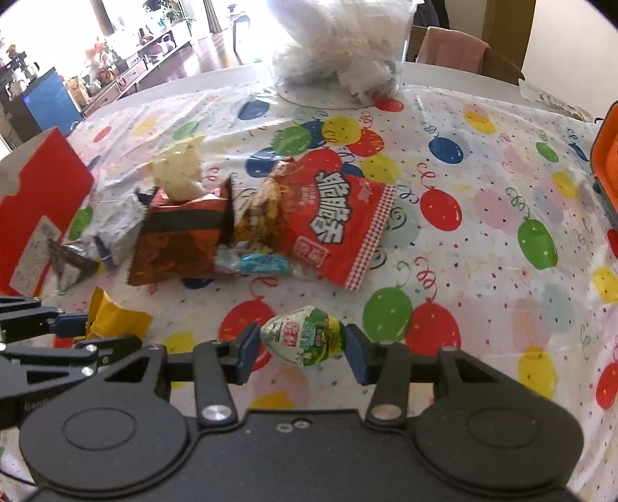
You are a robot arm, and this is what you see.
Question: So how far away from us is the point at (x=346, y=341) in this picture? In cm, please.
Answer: 13.0 centimeters

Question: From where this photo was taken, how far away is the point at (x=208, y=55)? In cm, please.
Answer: 271.6 centimeters

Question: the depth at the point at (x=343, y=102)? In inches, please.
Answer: 12.9 inches

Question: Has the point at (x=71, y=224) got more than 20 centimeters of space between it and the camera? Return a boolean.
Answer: True

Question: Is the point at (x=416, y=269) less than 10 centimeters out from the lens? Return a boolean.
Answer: False

